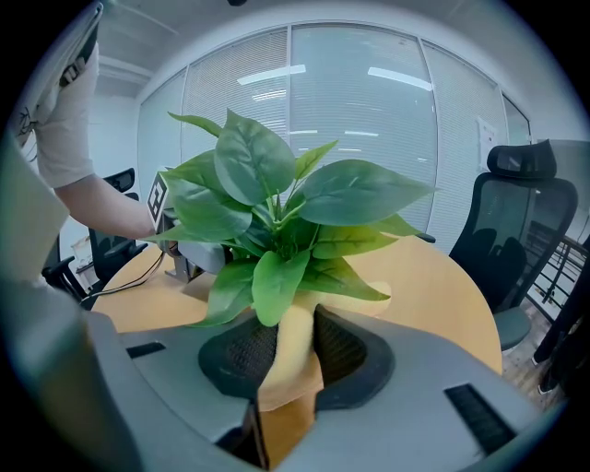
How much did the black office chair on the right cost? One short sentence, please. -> I can't tell the chair's price from the photo.
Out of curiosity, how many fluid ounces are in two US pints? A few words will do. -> 32 US fluid ounces
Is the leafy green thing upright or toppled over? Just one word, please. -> Upright
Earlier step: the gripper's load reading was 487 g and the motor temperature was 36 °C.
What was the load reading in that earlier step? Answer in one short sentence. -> The load reading was 487 g.
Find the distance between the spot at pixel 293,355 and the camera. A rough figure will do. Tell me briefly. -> Roughly 9 cm from the viewpoint.
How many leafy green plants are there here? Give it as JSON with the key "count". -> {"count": 1}
